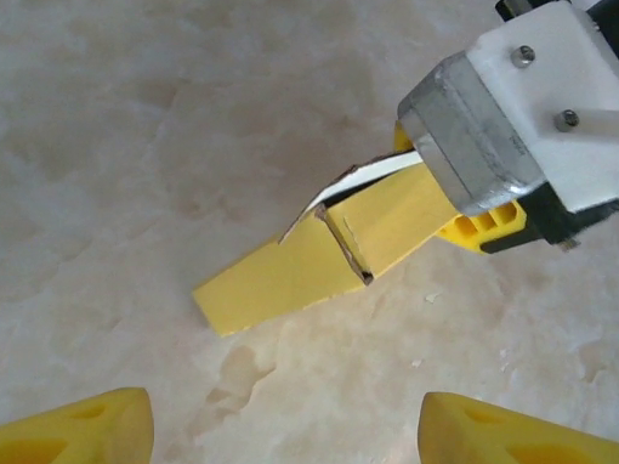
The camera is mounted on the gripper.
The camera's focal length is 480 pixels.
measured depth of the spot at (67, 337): 24 centimetres
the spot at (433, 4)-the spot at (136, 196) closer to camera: the spot at (136, 196)
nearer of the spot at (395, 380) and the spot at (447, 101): the spot at (447, 101)
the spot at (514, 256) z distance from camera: 41 centimetres
